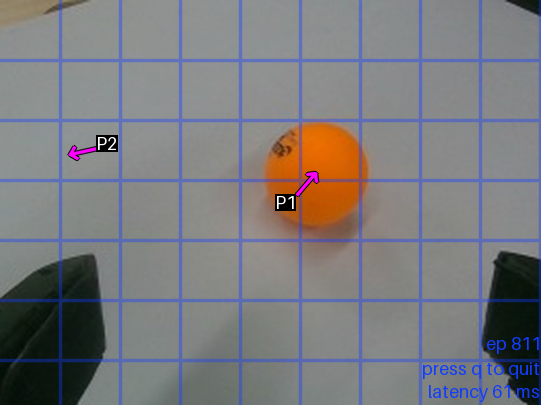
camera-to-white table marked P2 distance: 19.6 centimetres
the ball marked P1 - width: 3.7 centimetres
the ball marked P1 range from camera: 16.0 centimetres
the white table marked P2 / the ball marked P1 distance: 10.9 centimetres
